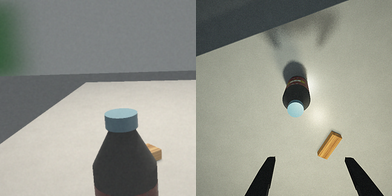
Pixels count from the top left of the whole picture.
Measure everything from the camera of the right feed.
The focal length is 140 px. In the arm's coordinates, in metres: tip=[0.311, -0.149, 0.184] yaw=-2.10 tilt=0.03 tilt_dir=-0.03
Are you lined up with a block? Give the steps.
Block: pixel (329, 145)
Spot straight below the gripper: (305, 103)
Gap right in the image ≈ 0.083 m
Gap up in the image ≈ -0.198 m
Image right, in the arm's axes = (cos(yaw), sin(yaw)) = (cos(-2.10), sin(-2.10)) = (-0.505, -0.863)
Image up, in the arm's axes = (-sin(yaw), cos(yaw)) = (0.863, -0.505)
Move = gap right × image right + gap up × image up = 0.083 × (-0.505, -0.863) + (-0.198) × (0.863, -0.505) = (-0.213, 0.028) m
Goal = tip + move = (0.311, -0.149) + (-0.213, 0.028) = (0.098, -0.121) m
Length of the move = √((-0.213)² + 0.028²) = 0.215 m
Lined up (within 0.02 m)? 0.215 ≥ 0.02, so no
